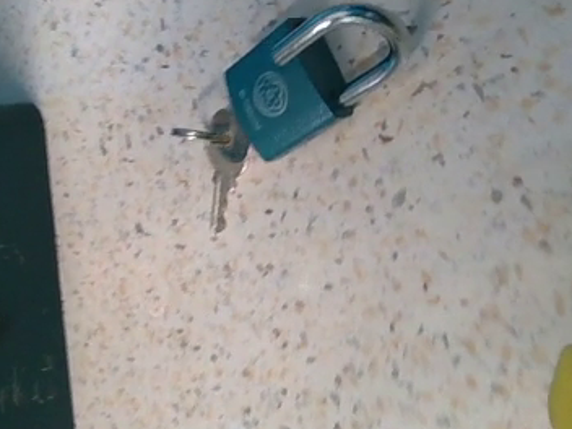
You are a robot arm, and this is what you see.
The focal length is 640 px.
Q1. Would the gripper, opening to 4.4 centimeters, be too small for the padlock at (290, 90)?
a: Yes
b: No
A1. b

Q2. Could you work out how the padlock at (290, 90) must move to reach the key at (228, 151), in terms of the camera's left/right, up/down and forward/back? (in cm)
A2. Left: 1.3 centimeters, then down: 1.4 centimeters, then forward: 2.9 centimeters.

